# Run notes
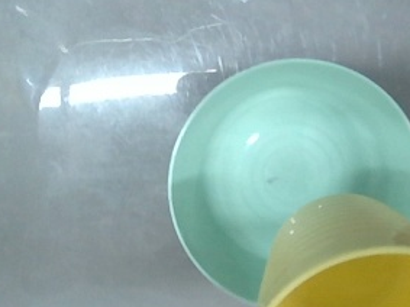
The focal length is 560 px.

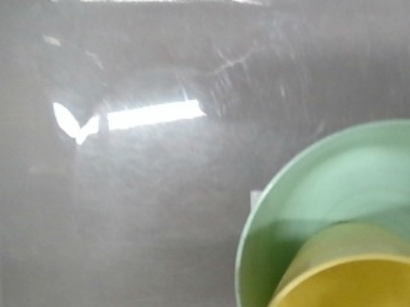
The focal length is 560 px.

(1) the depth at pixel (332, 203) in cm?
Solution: I'd estimate 24.2 centimetres.
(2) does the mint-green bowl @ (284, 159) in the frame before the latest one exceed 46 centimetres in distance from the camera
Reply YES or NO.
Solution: NO
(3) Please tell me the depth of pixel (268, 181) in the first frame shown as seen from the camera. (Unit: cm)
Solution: I'd estimate 30.4 centimetres.
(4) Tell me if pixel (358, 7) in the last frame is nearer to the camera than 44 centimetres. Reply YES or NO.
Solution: YES
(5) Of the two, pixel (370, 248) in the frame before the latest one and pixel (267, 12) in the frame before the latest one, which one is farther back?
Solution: It would be pixel (267, 12) in the frame before the latest one.
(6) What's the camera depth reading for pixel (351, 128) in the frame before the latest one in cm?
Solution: Estimated at 29.5 centimetres.
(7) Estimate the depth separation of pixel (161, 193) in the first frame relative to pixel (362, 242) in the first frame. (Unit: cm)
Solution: Around 16.0 centimetres, I think.
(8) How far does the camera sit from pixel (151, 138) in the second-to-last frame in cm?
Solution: Close to 30.7 centimetres.
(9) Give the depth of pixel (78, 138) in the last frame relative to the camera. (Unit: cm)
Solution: The camera is 25.6 centimetres from pixel (78, 138) in the last frame.
